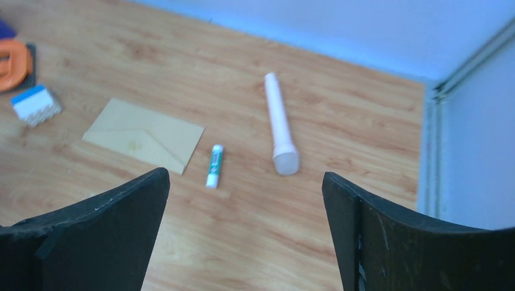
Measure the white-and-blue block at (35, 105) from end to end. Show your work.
Actual size ≈ 6.7 cm
Edge pixels: (27, 90), (44, 120)
Apparent size = √((44 − 27)² + (120 − 90)²) = 34 px
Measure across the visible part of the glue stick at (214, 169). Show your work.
Actual size ≈ 8.5 cm
Edge pixels: (211, 187), (219, 144)
Apparent size = √((219 − 211)² + (187 − 144)²) = 44 px
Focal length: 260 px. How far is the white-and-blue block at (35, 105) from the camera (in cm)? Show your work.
Distance from the camera = focal length × actual size ÷ apparent size = 260 × 6.7 ÷ 34 = 51.2 cm
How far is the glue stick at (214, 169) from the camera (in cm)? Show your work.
Distance from the camera = focal length × actual size ÷ apparent size = 260 × 8.5 ÷ 44 = 50.2 cm
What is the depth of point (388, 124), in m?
0.565
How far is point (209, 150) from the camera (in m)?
0.520
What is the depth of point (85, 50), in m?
0.617
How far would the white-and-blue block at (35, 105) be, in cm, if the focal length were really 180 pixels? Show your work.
Distance from the camera = focal length × actual size ÷ apparent size = 180 × 6.7 ÷ 34 = 35.5 cm
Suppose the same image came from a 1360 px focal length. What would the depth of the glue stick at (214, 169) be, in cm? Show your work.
Distance from the camera = focal length × actual size ÷ apparent size = 1360 × 8.5 ÷ 44 = 262.7 cm
